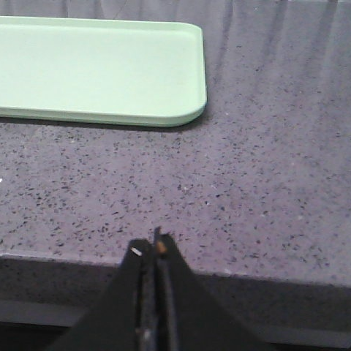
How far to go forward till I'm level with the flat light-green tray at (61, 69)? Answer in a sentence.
I'd say 276 millimeters.
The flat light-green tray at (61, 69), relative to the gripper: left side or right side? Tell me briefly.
Easy: left.
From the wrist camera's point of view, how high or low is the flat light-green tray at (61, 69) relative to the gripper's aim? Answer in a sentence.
It's 35 millimeters up.
